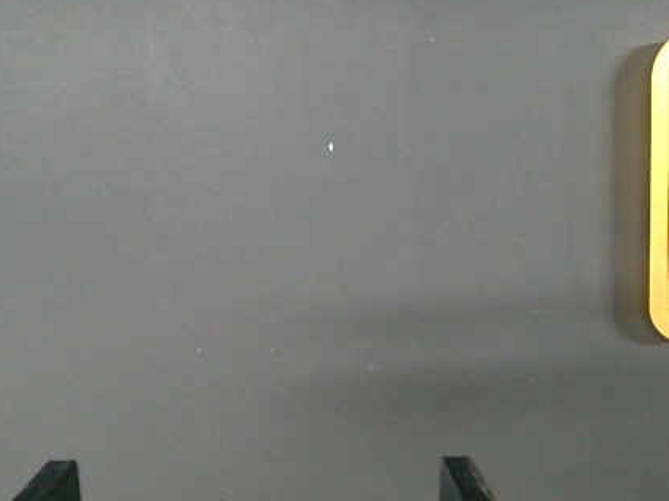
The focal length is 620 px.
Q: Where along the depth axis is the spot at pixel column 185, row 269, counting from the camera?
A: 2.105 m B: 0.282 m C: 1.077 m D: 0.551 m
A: D
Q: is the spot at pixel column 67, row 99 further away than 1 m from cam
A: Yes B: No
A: B
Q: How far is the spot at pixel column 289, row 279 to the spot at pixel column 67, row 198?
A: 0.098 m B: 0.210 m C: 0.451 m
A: B
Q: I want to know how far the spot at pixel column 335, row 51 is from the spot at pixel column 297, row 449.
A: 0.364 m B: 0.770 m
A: A
